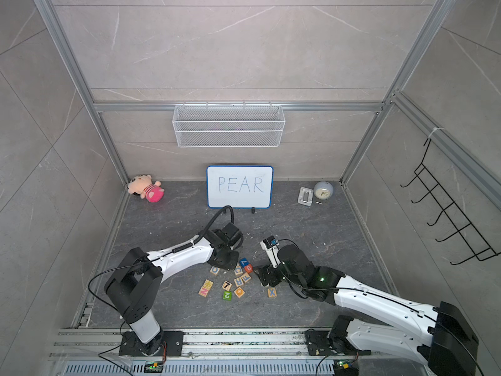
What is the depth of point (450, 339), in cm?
40.1
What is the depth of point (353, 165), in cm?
116.4
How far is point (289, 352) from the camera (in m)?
0.745
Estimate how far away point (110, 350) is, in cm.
63.3
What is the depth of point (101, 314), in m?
0.817
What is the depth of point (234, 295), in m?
0.851
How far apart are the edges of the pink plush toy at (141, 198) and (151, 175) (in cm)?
14.3
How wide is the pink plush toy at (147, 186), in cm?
19.1
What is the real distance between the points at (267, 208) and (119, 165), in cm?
77.1
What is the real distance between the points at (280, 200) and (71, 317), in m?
1.000
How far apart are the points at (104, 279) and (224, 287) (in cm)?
47.6
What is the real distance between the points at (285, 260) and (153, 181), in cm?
79.6
